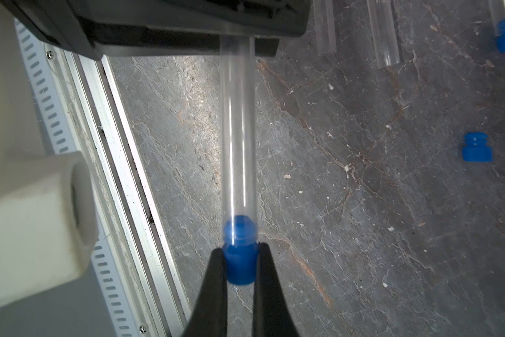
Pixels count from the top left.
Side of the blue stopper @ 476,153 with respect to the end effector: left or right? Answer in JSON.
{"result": "right"}
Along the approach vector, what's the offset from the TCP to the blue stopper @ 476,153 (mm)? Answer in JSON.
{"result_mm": 87}
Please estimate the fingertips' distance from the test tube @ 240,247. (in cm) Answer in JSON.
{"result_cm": 1.3}
